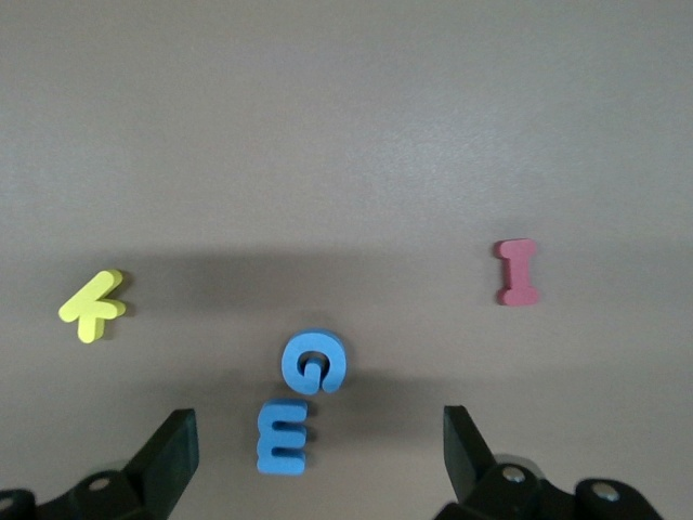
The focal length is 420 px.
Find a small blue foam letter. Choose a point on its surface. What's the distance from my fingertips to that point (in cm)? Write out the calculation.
Where the fingertips would meet: at (321, 414), depth ≈ 16.4 cm
Small blue foam letter: at (318, 373), depth ≈ 20.2 cm
Forward = object depth - fingertip depth = 20.2 - 16.4 = 3.8 cm
Right of the fingertips ≈ -0.4 cm
Down from the fingertips ≈ -0.6 cm
Distance = √(forward² + right² + down²) = √(3.8² + (-0.4)² + (-0.6)²) = 3.9 cm
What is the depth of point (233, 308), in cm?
20.6
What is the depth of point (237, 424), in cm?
21.2
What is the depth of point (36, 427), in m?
0.21
